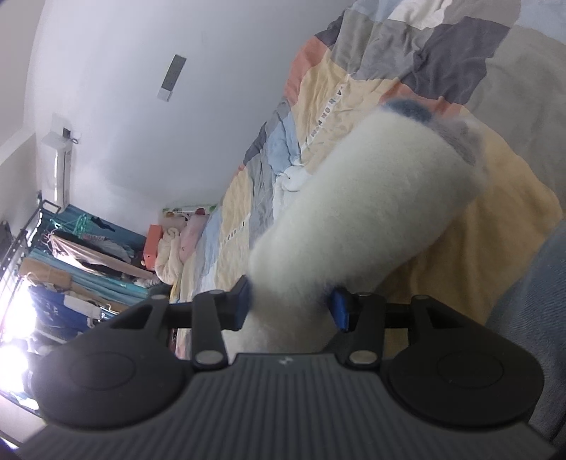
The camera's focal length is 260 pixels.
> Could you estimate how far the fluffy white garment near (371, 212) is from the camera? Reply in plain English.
Around 10.3 cm.
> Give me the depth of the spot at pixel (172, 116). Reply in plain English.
Depth: 170.2 cm.
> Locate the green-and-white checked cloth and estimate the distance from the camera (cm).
I don't see any green-and-white checked cloth in this image.
